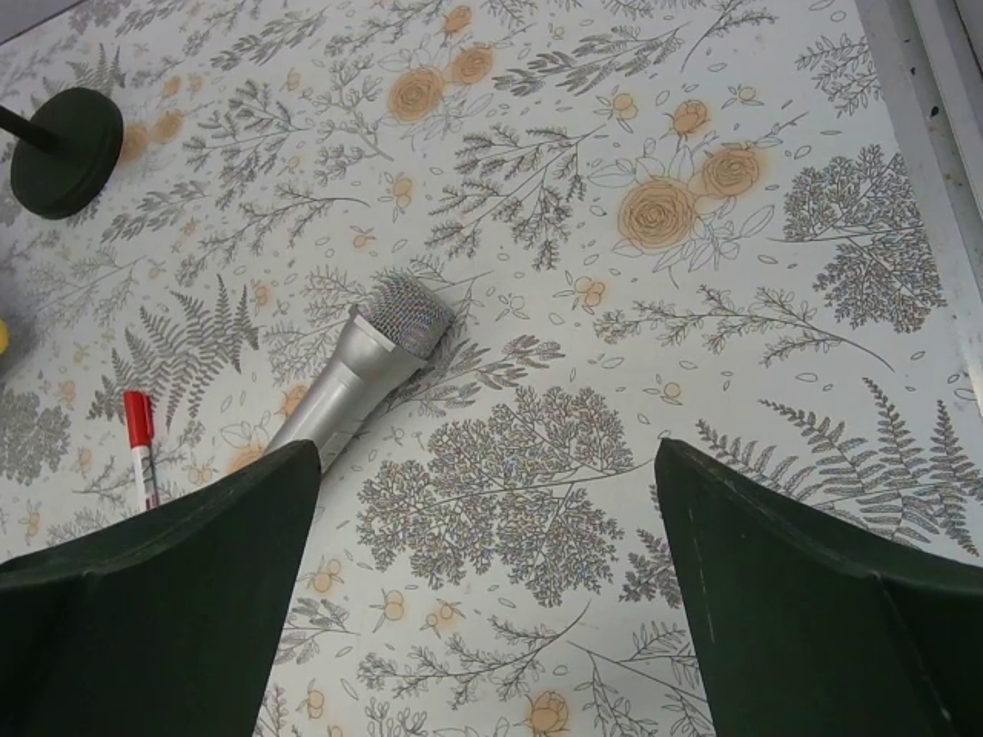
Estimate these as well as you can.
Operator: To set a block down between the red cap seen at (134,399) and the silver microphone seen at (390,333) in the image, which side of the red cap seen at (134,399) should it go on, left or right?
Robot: Right
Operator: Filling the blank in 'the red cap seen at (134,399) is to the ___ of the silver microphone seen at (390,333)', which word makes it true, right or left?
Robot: Left
